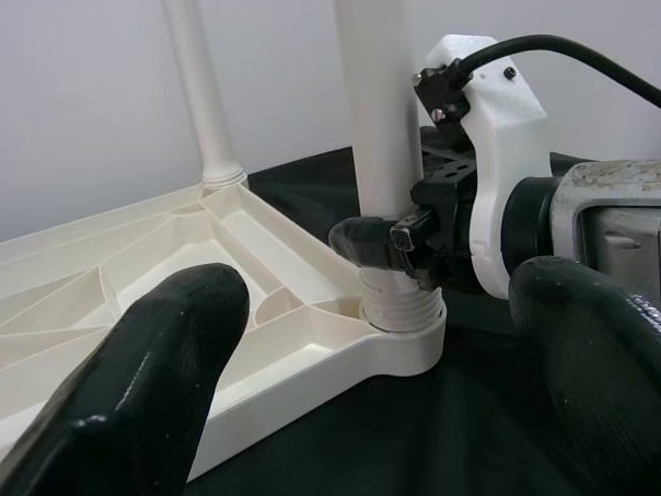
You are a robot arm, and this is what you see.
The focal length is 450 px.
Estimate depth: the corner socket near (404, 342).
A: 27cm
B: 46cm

A

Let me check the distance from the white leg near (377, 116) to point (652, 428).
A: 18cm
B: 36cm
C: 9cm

A

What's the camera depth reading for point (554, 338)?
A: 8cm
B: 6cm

A

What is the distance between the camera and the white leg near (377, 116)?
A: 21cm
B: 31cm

A

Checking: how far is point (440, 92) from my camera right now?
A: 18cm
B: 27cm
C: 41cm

A

